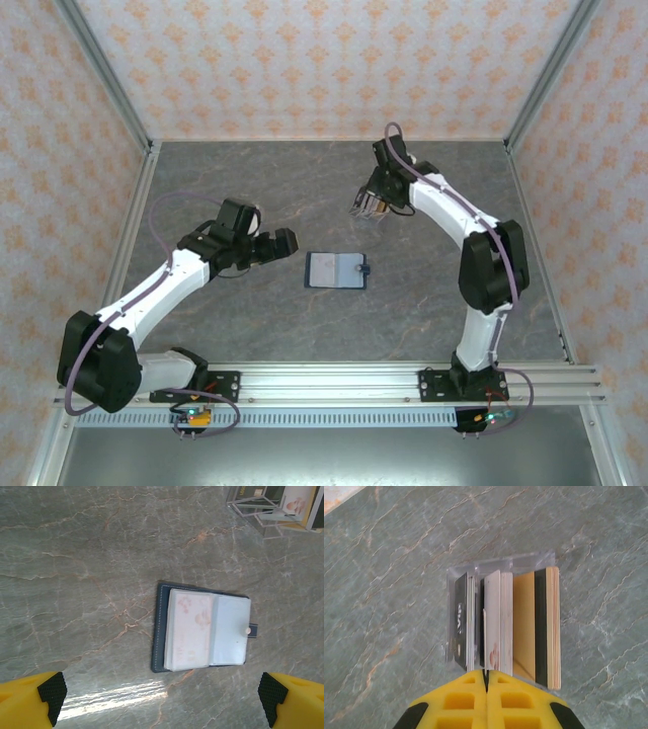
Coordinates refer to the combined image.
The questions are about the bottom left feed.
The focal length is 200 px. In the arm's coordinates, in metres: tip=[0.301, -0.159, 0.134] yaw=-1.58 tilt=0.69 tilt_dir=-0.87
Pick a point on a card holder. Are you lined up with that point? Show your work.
Card holder: at (205, 633)
Going straight down, the gripper lands at: (97, 641)
Error right in the picture ≈ 0.132 m
Error up in the picture ≈ -0.002 m
Picture right, in the arm's axes = (cos(yaw), sin(yaw)) = (cos(-1.58), sin(-1.58)) = (-0.009, -1.000)
Picture up, in the arm's axes = (-sin(yaw), cos(yaw)) = (1.000, -0.009)
Move = error right · picture right + error up · picture up = 0.132 · (-0.009, -1.000) + (-0.002) · (1.000, -0.009) = (-0.003, -0.132) m
Target = tip + move = (0.301, -0.159) + (-0.003, -0.132) = (0.298, -0.291) m
Length of the move = √((-0.003)² + (-0.132)²) = 0.132 m
Lined up (within 0.02 m)? 0.132 ≥ 0.02, so no
